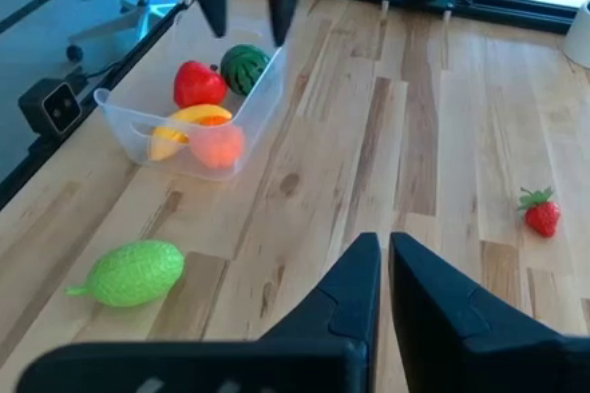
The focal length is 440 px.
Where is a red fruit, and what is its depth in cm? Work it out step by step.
Pixel: (200, 83)
Endpoints: (174, 84), (225, 84)
Span in pixels = 225 − 174 = 51 px
True span ≈ 5.6 cm
Depth = focal length × true span / span in pixels = 440 × 5.6 / 51 = 48.3 cm
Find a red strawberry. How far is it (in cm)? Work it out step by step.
Pixel: (542, 215)
Endpoints: (538, 192), (541, 235)
Span in pixels = √((541 − 538)² + (235 − 192)²) = 43 px
True span ≈ 4.3 cm
Depth = focal length × true span / span in pixels = 440 × 4.3 / 43 = 44.0 cm
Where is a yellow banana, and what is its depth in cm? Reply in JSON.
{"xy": [167, 142], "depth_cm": 40.6}
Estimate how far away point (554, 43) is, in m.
0.715
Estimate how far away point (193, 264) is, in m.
0.379
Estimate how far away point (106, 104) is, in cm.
38.9
